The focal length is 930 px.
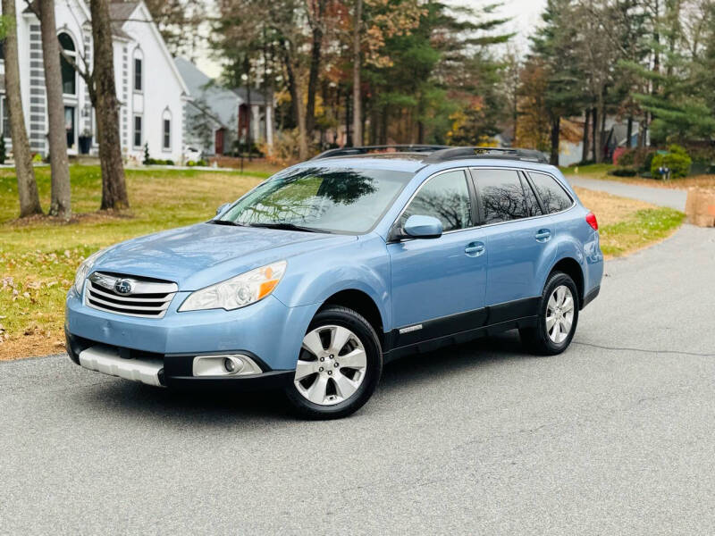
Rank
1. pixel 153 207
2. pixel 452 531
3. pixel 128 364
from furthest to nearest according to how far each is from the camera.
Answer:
pixel 153 207 > pixel 128 364 > pixel 452 531

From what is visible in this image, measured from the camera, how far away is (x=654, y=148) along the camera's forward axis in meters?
65.1

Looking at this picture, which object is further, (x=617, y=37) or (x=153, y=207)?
(x=617, y=37)

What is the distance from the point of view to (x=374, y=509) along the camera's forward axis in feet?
14.9

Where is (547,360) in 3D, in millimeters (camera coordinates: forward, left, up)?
(8203, -1680, -818)

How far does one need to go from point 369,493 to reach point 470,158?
3.73 m

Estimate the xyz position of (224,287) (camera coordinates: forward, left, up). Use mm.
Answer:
(5660, 810, -117)

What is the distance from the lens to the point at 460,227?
7.26 m

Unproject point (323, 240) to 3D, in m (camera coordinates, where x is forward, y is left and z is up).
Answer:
(6.33, 0.23, 0.19)

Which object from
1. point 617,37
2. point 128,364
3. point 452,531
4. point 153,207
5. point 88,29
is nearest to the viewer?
point 452,531

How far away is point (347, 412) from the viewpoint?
6137mm

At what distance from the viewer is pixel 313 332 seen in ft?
19.4

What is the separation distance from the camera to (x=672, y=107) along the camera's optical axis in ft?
183

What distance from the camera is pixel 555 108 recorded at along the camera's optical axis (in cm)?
7619

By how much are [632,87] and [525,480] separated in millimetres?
65755

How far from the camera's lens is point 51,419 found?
5992 millimetres

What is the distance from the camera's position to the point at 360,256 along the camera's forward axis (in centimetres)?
628

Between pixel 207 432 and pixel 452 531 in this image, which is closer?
pixel 452 531

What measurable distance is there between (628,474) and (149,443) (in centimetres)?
277

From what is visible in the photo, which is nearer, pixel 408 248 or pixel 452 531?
pixel 452 531

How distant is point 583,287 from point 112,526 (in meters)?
5.55

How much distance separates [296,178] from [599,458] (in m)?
3.44

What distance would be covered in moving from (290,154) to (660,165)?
22.1 m
